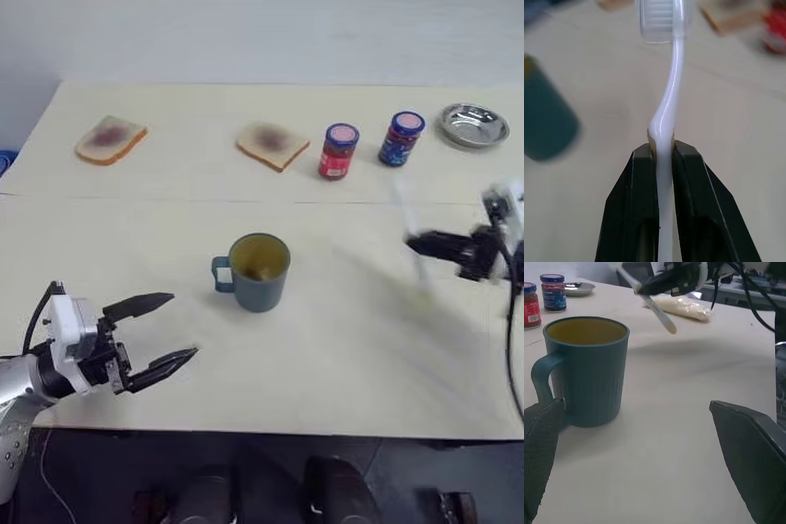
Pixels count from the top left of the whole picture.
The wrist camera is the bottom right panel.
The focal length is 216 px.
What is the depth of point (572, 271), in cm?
86.0
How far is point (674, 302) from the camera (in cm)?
55.1
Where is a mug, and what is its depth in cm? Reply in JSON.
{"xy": [585, 372], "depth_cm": 18.7}
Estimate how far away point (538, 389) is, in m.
0.173
